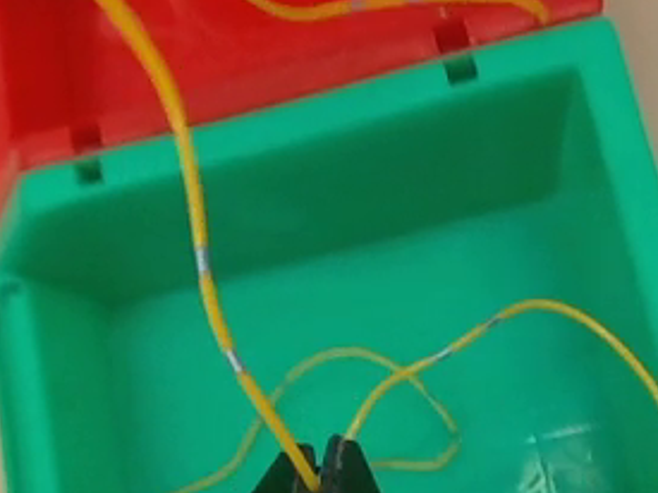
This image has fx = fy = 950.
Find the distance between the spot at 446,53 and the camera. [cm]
22 cm

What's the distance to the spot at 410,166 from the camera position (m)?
0.24 m

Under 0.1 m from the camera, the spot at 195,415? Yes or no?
No

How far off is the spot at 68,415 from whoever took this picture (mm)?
254 mm

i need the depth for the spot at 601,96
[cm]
21 cm

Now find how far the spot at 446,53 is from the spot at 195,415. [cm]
13 cm

